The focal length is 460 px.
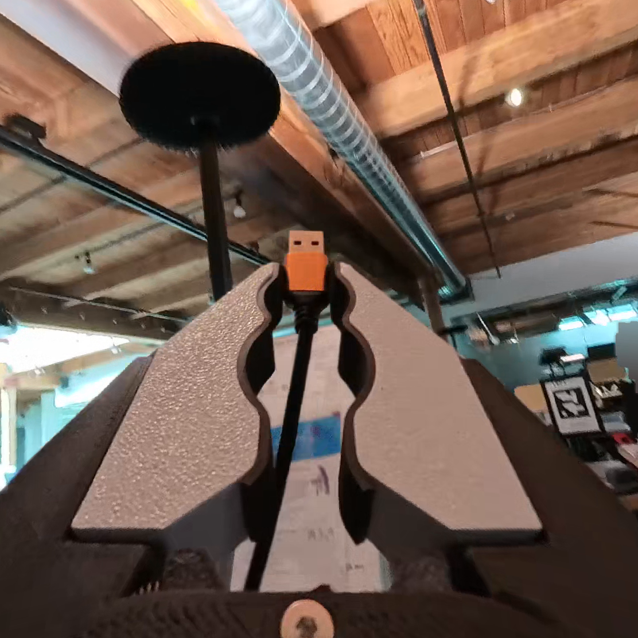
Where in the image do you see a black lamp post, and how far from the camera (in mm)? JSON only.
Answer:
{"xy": [215, 222], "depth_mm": 1097}

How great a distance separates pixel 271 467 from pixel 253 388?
0.091ft

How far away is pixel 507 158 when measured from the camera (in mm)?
4295

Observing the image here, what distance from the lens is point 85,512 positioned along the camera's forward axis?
0.065m

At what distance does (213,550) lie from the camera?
7.1cm

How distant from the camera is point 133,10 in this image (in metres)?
1.943

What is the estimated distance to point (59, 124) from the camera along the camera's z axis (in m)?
3.050

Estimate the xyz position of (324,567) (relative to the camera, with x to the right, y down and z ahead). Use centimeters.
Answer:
(0.4, 25.4, 47.9)

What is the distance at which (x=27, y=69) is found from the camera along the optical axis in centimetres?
280.5

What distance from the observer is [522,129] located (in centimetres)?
424.3

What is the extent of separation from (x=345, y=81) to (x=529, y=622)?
3.793 meters

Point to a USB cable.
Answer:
(306, 264)

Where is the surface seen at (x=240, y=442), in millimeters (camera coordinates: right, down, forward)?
(-13, 20, 76)

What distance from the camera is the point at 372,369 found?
3.61 inches

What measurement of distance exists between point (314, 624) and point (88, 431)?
0.048m

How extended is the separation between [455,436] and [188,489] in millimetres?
44
